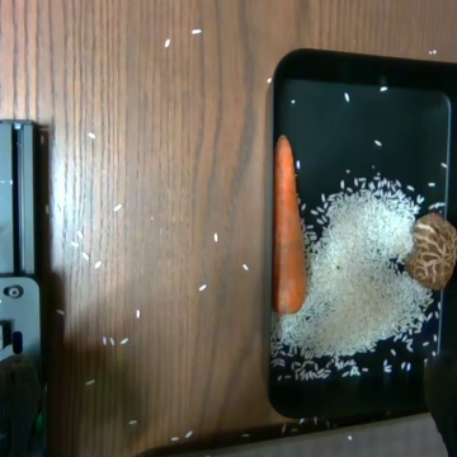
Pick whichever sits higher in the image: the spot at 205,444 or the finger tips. the finger tips
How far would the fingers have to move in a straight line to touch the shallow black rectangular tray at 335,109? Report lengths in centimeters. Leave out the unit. 28.3
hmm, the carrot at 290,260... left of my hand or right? right
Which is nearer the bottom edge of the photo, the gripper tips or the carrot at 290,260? the gripper tips
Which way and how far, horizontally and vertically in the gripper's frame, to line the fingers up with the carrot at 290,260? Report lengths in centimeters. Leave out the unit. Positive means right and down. 4.3, 8.5
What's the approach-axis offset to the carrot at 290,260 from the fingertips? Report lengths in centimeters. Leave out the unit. 19.7
